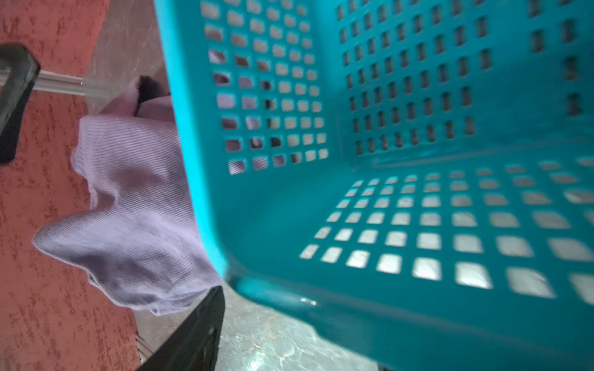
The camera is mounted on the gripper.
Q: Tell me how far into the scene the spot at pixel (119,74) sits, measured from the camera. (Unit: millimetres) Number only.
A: 426
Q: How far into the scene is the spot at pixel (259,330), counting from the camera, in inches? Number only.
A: 10.4
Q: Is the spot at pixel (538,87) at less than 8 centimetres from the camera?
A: nope
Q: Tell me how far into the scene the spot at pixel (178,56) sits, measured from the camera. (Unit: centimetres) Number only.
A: 9.9
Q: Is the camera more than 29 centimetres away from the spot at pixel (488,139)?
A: nope
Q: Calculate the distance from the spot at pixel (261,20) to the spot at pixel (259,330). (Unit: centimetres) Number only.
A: 30.3
